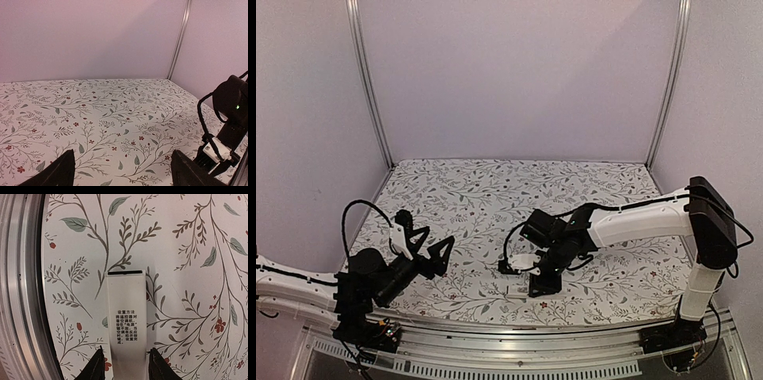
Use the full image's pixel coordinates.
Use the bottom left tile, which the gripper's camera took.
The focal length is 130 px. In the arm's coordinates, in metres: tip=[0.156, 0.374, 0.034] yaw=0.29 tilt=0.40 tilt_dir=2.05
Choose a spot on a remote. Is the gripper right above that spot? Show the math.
Remote: at (126, 306)
Where the gripper would land: (126, 353)
Offset right in the picture ≈ 0.001 m
Offset up in the picture ≈ 0.038 m
Picture right, in the arm's axes = (cos(yaw), sin(yaw)) = (cos(0.29), sin(0.29)) = (0.958, 0.286)
Picture up, in the arm's axes = (-sin(yaw), cos(yaw)) = (-0.286, 0.958)
Move = offset right · picture right + offset up · picture up = 0.001 · (0.958, 0.286) + 0.038 · (-0.286, 0.958) = (-0.010, 0.037) m
New position = tip + move = (0.156, 0.374) + (-0.010, 0.037) = (0.146, 0.411) m
Distance to move = √((-0.010)² + 0.037²) = 0.038 m
Lined up (within 0.02 m)? 0.038 ≥ 0.02, so no
